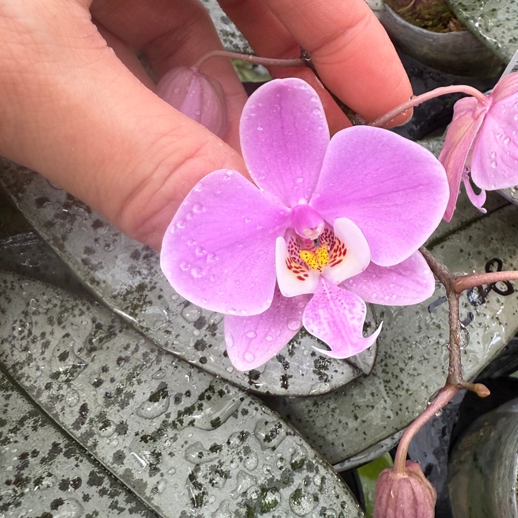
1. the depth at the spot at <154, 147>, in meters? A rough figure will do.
Close to 0.18 m.
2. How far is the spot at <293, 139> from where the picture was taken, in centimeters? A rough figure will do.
18 cm from the camera.
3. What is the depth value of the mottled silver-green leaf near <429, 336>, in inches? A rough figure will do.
I'd estimate 10 in.
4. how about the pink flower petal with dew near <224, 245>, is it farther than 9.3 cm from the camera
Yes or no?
yes
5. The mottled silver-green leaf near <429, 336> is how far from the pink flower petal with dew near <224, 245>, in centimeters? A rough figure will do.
roughly 10 cm
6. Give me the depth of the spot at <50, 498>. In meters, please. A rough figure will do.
Roughly 0.20 m from the viewpoint.
